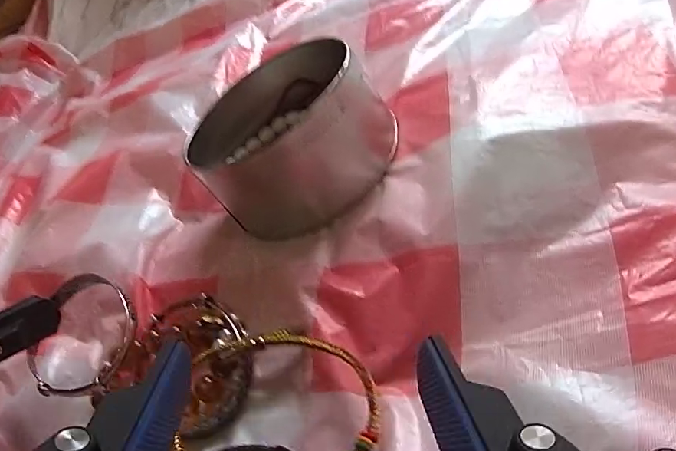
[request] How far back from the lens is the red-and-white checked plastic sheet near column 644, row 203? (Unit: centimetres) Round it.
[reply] ~13 cm
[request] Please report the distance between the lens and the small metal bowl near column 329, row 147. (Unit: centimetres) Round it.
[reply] ~19 cm
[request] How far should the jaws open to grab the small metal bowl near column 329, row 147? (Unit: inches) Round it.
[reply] ~3 in
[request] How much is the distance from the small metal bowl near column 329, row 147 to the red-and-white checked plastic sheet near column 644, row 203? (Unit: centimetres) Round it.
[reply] ~13 cm
